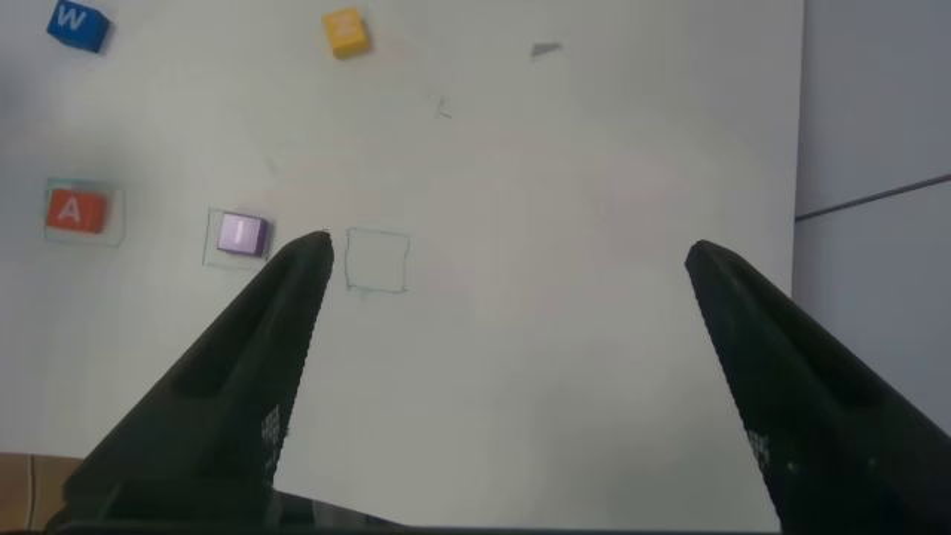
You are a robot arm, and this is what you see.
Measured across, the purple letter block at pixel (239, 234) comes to 3.3 cm.
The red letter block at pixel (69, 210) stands 1.6 cm high.
